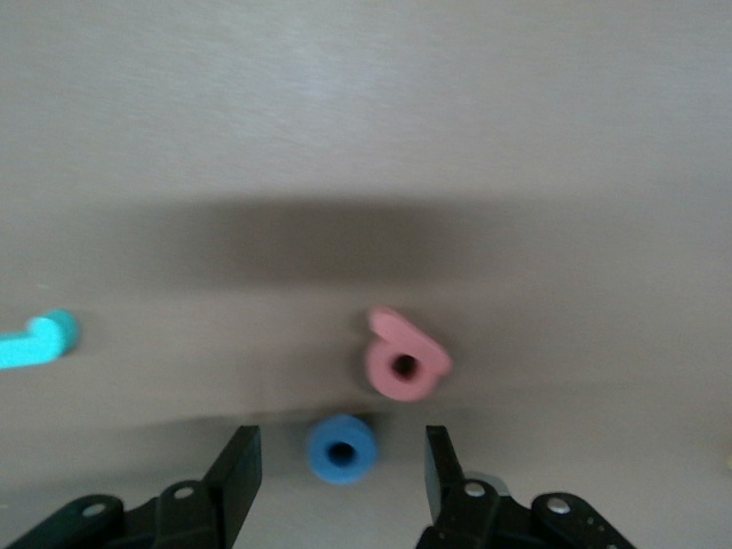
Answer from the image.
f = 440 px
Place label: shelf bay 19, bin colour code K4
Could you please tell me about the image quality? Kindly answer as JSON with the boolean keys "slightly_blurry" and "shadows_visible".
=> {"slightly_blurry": true, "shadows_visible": true}
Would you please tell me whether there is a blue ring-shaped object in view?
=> Yes, there is.
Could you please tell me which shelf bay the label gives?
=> The label gives shelf bay 19.
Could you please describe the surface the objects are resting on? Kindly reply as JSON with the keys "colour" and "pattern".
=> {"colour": "greyish beige", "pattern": "plain"}
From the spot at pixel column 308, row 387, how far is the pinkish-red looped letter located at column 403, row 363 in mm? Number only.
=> 35
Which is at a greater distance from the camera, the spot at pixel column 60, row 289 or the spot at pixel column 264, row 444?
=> spot at pixel column 264, row 444
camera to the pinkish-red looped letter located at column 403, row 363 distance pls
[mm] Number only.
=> 161
